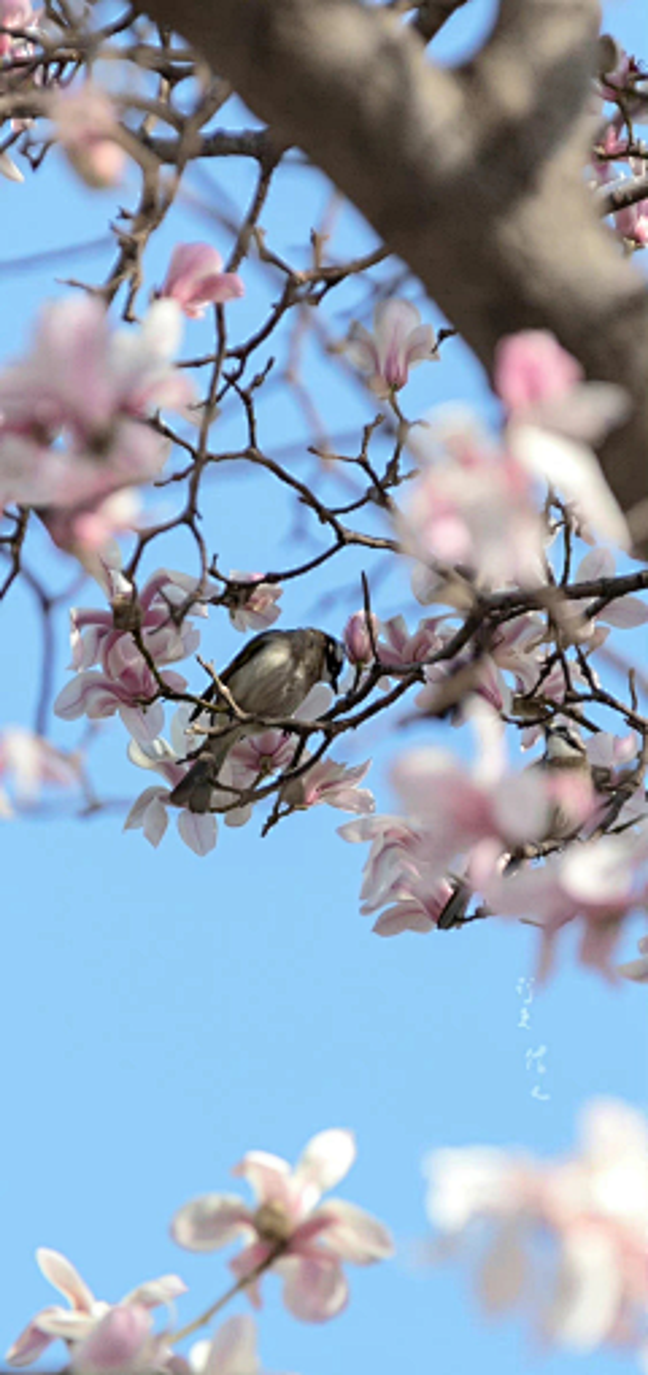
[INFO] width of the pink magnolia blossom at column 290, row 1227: 0.11 metres.
